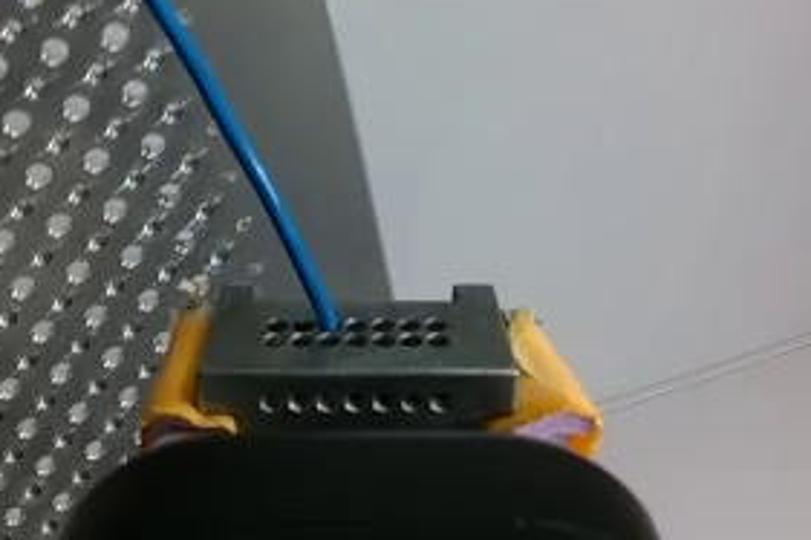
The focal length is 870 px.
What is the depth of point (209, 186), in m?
0.316
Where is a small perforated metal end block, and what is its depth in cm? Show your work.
Pixel: (411, 371)
Edge pixels: (203, 361), (511, 357)
Size in the image = sqrt((511 - 203)**2 + (361 - 357)**2) = 308 px
Physical size ~ 4.0 cm
Depth = focal length * physical size / size in the image = 870 * 4.0 / 308 = 11.3 cm
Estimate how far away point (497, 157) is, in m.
1.092
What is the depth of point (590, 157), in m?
1.127
